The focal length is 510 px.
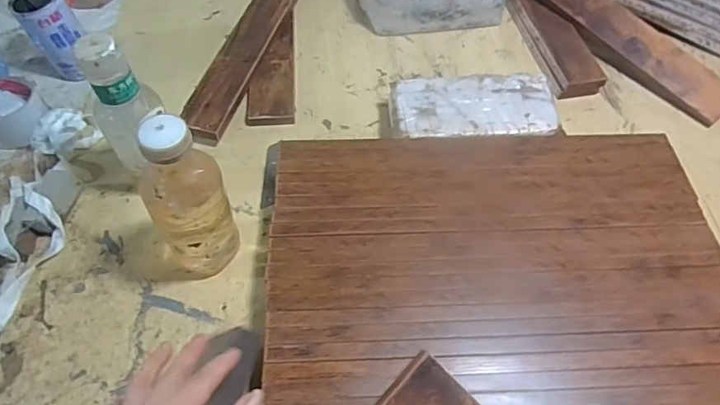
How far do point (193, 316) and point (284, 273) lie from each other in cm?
12.0

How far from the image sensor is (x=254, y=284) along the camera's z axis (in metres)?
0.571

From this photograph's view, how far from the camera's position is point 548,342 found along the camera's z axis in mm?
473

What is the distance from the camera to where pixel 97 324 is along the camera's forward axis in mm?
545

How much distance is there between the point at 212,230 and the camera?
49.4 centimetres

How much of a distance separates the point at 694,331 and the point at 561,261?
132 mm

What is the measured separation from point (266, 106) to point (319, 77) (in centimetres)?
10.1

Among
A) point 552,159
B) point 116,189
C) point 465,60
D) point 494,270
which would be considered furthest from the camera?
point 465,60

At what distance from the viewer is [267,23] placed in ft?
2.504

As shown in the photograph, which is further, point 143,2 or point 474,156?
point 143,2

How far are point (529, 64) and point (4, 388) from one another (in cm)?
74.5

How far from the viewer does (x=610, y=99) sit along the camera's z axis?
0.733m

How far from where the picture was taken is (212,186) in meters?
0.474

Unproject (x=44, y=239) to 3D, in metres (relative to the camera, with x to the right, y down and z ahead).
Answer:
(-0.354, 0.041, 0.592)

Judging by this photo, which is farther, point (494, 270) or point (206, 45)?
point (206, 45)

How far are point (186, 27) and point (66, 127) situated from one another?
250 mm

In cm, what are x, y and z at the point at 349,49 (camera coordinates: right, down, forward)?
(-1.6, -23.6, 78.3)

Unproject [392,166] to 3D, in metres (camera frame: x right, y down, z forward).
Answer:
(0.037, -0.042, 0.582)

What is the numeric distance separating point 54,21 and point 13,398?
18.25 inches

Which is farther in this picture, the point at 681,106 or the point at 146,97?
the point at 681,106

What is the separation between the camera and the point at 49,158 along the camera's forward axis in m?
0.678

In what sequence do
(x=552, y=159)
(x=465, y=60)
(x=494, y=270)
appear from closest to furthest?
(x=494, y=270) → (x=552, y=159) → (x=465, y=60)

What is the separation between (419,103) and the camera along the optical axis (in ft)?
2.096
